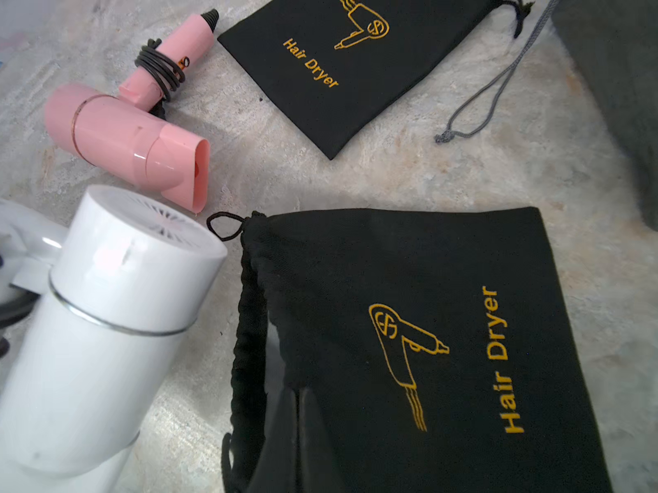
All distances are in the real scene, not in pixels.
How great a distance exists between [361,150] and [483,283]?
6.30 inches

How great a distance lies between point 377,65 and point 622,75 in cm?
20.1

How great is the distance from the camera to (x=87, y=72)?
13.52 inches

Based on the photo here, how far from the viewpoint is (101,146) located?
9.30 inches

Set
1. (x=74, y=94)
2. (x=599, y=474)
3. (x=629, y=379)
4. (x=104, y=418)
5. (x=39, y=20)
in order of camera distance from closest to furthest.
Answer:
(x=104, y=418), (x=599, y=474), (x=629, y=379), (x=74, y=94), (x=39, y=20)

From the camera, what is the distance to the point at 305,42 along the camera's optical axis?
321 mm

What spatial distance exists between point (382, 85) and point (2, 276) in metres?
0.328

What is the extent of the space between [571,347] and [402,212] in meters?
0.157

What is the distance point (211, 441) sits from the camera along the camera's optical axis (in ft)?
0.698

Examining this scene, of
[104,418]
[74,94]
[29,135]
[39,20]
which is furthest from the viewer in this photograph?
[39,20]

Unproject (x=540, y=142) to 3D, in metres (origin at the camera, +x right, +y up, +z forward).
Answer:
(0.197, 0.092, 0.282)

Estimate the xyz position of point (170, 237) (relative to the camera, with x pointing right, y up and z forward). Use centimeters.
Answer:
(-7.4, 0.4, 12.2)

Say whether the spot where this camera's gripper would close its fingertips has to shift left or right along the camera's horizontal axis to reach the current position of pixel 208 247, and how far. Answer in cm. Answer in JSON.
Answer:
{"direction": "left", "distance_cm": 5.3}

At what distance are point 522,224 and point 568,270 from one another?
0.048 metres

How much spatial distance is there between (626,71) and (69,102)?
48.2cm

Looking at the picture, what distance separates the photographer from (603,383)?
0.224m

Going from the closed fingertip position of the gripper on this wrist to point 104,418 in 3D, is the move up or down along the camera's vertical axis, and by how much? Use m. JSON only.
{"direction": "down", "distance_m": 0.025}

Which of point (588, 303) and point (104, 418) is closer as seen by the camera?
point (104, 418)

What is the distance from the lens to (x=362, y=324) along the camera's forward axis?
23.0 cm

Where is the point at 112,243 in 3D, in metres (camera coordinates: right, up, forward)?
(-0.090, 0.001, 0.106)

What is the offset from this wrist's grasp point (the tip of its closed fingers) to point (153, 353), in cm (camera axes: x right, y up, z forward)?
(-7.5, 0.3, 3.0)

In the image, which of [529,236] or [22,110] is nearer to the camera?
[529,236]

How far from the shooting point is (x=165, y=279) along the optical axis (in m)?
0.117

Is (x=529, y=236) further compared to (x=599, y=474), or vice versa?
(x=529, y=236)

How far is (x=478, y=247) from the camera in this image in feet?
0.845

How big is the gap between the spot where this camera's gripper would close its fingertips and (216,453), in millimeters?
174

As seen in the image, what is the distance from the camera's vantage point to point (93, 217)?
107 millimetres
